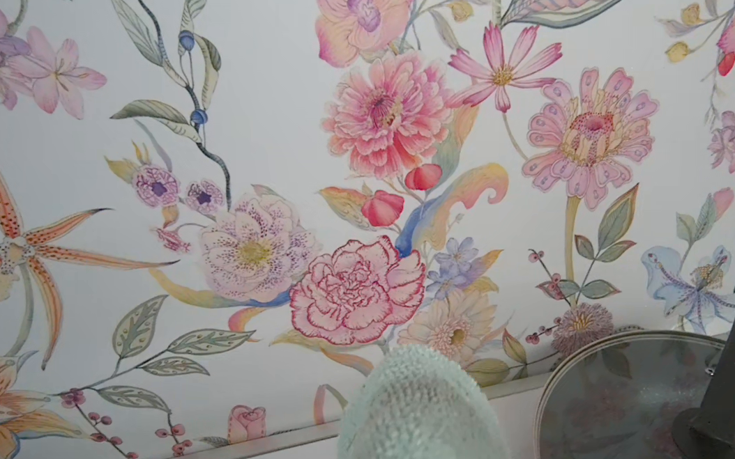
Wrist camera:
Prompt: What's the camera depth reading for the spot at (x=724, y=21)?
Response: Close to 42.9 cm.

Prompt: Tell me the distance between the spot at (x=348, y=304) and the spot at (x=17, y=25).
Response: Roughly 34.2 cm in a straight line.

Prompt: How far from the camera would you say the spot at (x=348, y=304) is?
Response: Its depth is about 54.0 cm.

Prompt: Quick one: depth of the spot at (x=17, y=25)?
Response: Roughly 40.4 cm from the viewpoint.

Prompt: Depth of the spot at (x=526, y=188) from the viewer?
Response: Somewhere near 49.6 cm.

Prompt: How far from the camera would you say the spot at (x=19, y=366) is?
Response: 53.7 cm.

